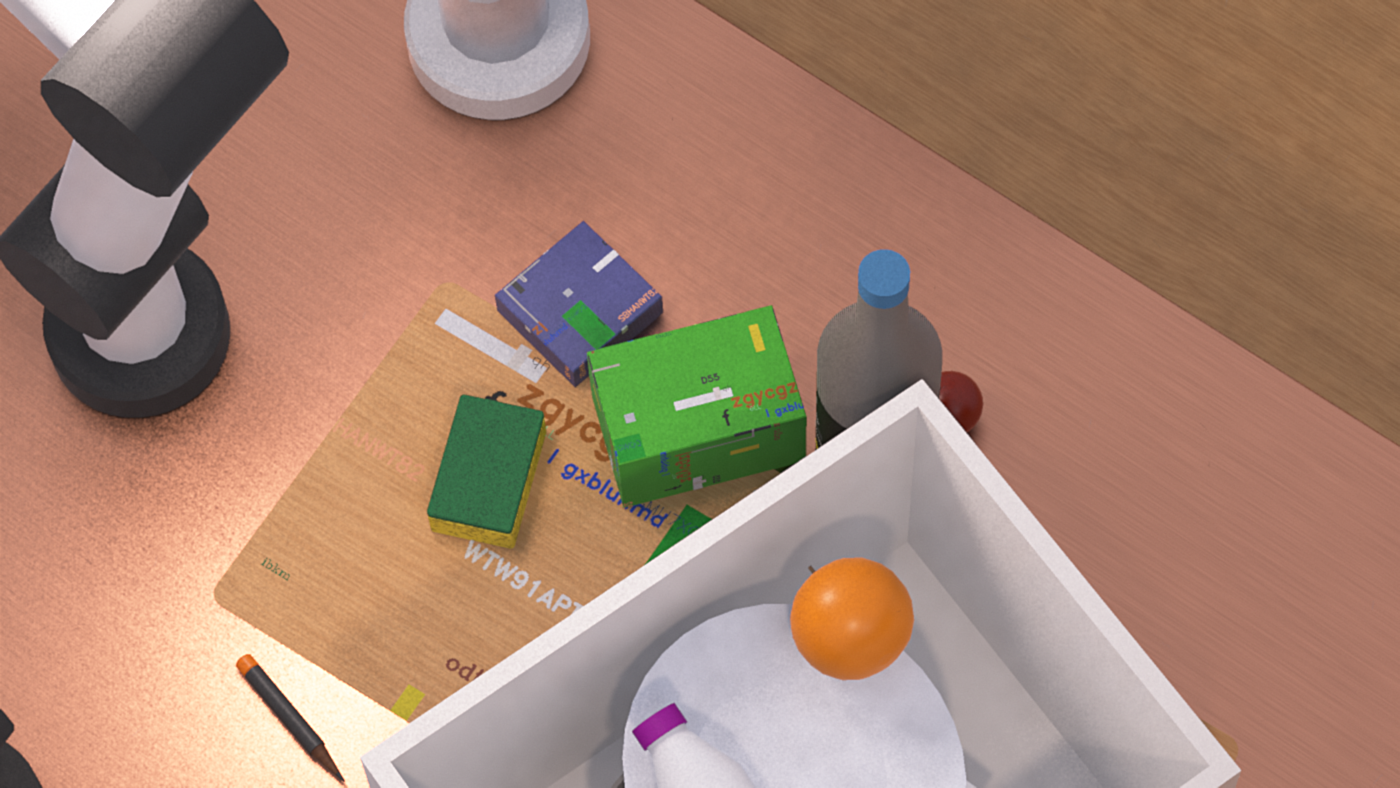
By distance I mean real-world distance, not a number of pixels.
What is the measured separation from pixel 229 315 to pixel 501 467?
0.23m

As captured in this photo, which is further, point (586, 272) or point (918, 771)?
point (586, 272)

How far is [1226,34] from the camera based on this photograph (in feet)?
11.33

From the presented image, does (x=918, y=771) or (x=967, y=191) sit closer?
(x=918, y=771)

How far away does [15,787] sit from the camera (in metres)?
2.35

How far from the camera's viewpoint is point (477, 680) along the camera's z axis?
2179 mm

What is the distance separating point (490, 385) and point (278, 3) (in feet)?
1.07

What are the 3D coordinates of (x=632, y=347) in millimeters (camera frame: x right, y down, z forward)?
(-43, -30, 2422)

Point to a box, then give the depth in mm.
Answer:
[698, 406], 2405 mm

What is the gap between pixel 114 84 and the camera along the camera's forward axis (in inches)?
78.19

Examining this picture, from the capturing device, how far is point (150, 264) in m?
2.35

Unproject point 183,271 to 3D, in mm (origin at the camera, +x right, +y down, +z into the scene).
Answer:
(-339, -80, 2495)

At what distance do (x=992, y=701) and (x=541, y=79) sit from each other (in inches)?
20.51

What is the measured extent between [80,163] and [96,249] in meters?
0.12

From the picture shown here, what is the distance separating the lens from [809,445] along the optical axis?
247.3 centimetres

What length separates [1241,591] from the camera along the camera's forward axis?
242.6 centimetres

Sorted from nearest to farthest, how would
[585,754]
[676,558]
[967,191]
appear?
1. [676,558]
2. [585,754]
3. [967,191]

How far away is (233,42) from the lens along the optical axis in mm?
2010

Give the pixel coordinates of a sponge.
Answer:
(486,471)
